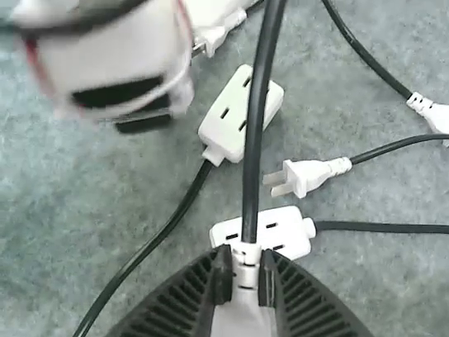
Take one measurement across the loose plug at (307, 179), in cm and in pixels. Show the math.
Real span ≈ 1.9 cm
Opposite edges: (306, 160), (308, 191)
Span in the image = √((308 - 306)² + (191 - 160)²) = 31 px
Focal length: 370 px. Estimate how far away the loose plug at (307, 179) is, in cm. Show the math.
Depth = focal length · real span / span in the image = 370 · 1.9 / 31 = 22.7 cm
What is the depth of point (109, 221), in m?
0.212
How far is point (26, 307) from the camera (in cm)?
19.8
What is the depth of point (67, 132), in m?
0.222
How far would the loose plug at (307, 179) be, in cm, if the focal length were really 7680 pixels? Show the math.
Depth = focal length · real span / span in the image = 7680 · 1.9 / 31 = 470.7 cm
